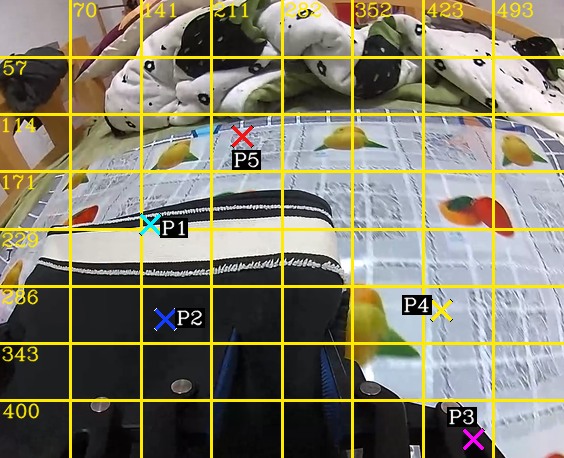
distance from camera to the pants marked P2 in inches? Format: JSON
{"estimate_in": 4.9}
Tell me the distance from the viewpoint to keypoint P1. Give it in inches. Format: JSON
{"estimate_in": 6.6}
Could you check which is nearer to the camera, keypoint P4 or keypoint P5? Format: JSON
{"estimate": "keypoint P4"}
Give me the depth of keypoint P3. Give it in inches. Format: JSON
{"estimate_in": 1.7}
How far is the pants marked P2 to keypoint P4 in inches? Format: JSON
{"estimate_in": 6.8}
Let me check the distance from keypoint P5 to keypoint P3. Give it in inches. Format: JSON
{"estimate_in": 15.6}
